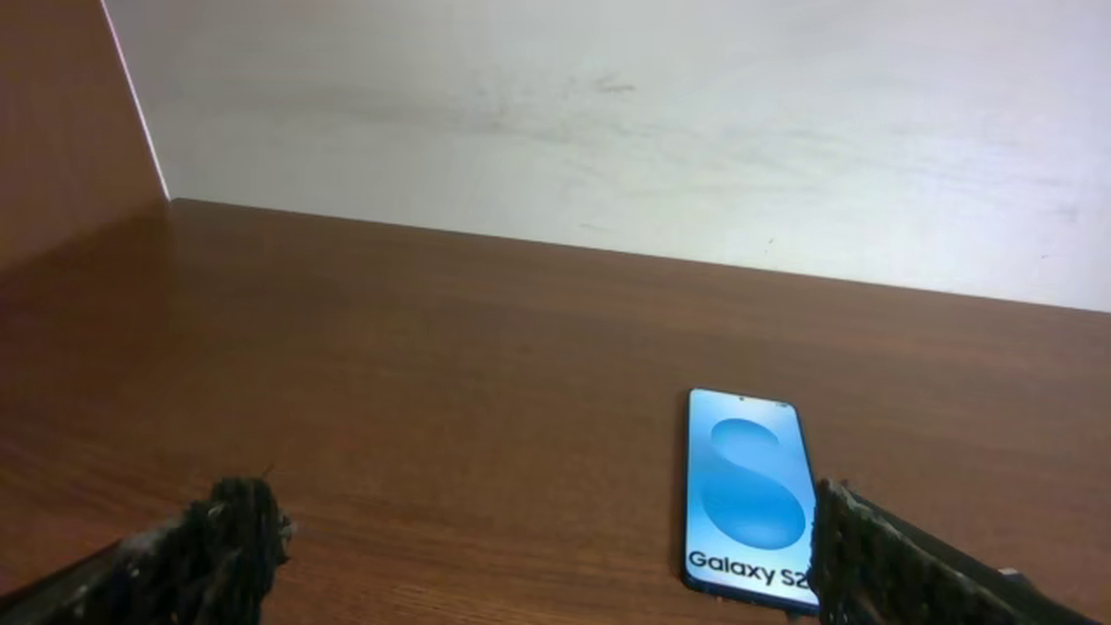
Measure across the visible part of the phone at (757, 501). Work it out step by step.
Physical size ≈ 7.3 cm
Edge pixels: (686, 498), (814, 504)
Size in the image = √((814 − 686)² + (504 − 498)²) = 128 px
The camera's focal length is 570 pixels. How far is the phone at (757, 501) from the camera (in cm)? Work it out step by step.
Distance = focal length × physical size / size in the image = 570 × 7.3 / 128 = 32.5 cm
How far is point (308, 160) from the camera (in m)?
0.633
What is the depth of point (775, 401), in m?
0.395
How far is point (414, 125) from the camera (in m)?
0.595
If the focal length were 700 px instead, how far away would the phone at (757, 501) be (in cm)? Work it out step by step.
Distance = focal length × physical size / size in the image = 700 × 7.3 / 128 = 39.9 cm
